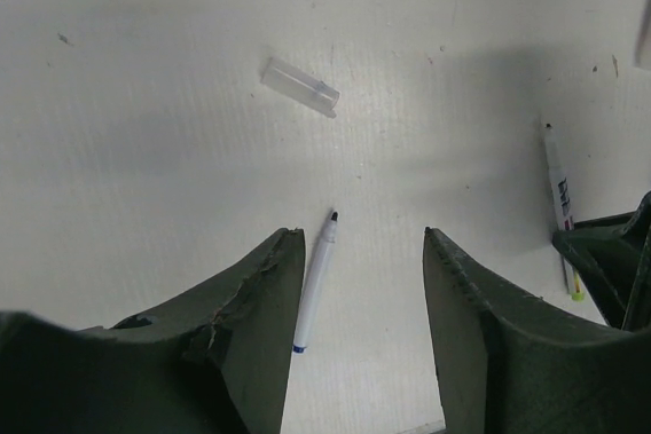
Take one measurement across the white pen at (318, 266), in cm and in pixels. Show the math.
Physical size: about 8.6 cm
Edges: (296, 351), (333, 212)
Size in pixels = sqrt((333 - 296)^2 + (351 - 212)^2) = 144 px
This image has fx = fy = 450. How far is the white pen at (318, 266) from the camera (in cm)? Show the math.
Depth = focal length * physical size / size in pixels = 450 * 8.6 / 144 = 26.9 cm
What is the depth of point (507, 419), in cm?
6.3
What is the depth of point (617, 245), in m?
0.24
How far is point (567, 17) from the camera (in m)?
0.28
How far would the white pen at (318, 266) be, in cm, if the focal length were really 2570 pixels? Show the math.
Depth = focal length * physical size / size in pixels = 2570 * 8.6 / 144 = 153.5 cm
